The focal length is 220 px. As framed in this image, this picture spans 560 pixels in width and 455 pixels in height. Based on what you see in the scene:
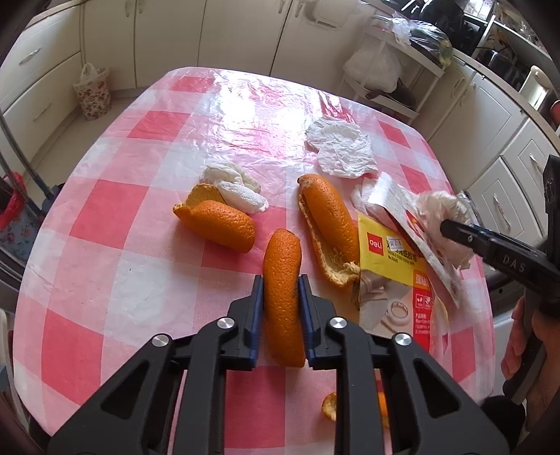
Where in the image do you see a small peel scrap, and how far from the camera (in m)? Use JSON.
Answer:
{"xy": [330, 406], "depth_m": 0.088}

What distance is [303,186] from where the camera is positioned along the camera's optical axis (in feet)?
0.55

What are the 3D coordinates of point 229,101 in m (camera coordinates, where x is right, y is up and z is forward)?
(-0.062, 0.158, 0.233)

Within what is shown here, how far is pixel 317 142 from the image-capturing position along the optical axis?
221mm

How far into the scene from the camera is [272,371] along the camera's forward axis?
0.10 m

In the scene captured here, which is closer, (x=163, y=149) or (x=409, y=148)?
(x=163, y=149)

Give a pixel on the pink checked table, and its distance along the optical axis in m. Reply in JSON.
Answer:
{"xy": [116, 217], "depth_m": 0.124}

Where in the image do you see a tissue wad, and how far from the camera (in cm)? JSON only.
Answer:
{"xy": [238, 189], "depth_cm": 14.3}

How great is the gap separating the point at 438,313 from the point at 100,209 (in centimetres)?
28.7

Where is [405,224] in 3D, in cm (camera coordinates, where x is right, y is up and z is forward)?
(10.8, 0.2, 15.9)

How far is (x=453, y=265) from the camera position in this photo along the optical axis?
0.554 ft

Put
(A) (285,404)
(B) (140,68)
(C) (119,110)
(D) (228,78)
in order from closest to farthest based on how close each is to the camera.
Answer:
(A) (285,404) < (D) (228,78) < (B) (140,68) < (C) (119,110)

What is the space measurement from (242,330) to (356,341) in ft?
0.15

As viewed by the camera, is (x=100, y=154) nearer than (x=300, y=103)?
Yes

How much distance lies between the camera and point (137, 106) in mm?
193

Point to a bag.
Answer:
(93, 91)

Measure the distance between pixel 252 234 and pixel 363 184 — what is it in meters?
0.13

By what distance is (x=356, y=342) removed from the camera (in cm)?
6.5

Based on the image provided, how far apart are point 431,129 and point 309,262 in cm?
105.1

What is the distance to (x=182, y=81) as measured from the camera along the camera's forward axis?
243 mm

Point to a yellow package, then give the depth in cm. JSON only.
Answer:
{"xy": [389, 252], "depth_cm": 14.0}

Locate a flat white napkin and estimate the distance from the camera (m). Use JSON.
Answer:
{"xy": [341, 147], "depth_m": 0.216}

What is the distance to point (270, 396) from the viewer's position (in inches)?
3.72
